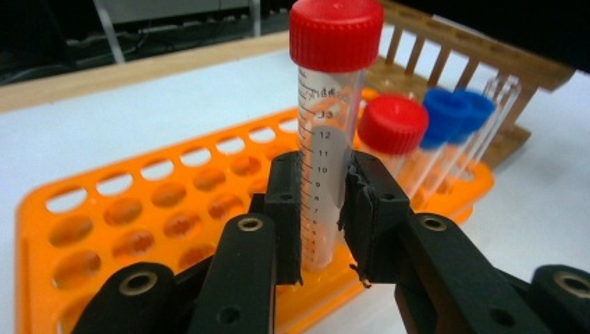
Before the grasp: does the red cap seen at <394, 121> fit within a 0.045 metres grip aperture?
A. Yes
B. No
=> A.
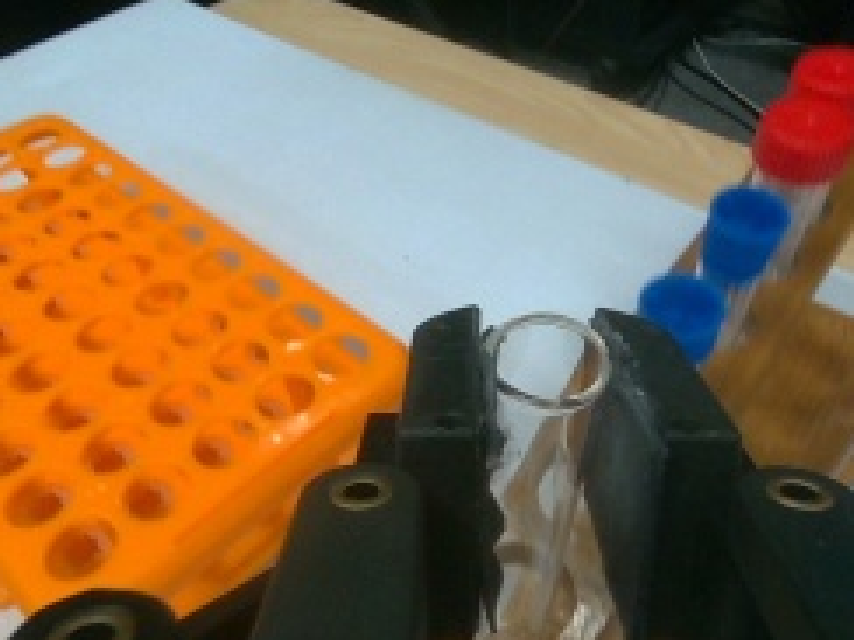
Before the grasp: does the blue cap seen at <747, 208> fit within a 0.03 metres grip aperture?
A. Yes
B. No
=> A.
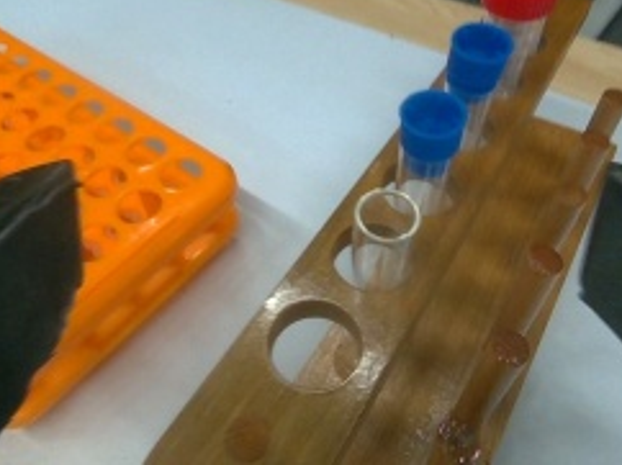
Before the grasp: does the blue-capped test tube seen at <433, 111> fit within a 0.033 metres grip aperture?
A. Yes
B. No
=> A.
